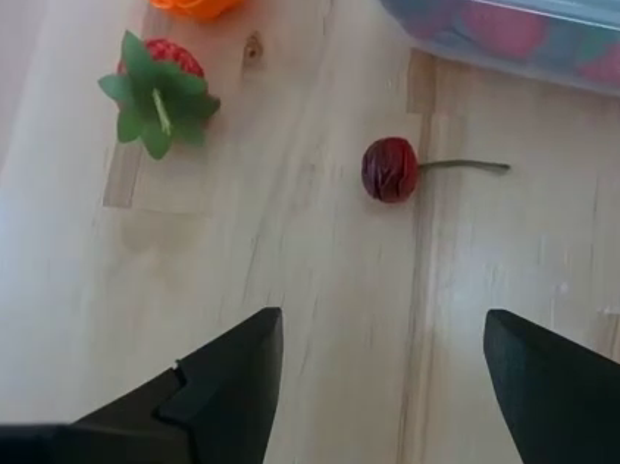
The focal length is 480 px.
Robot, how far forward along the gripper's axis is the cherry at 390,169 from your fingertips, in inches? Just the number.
2.3
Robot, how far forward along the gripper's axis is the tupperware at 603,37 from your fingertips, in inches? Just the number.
1.7
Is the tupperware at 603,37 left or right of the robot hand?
right
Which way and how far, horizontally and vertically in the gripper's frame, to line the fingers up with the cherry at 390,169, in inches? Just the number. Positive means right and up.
(0.2, 1.0)
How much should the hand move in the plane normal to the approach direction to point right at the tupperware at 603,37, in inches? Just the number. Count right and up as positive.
(2.4, 2.5)
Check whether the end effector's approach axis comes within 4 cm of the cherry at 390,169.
Yes
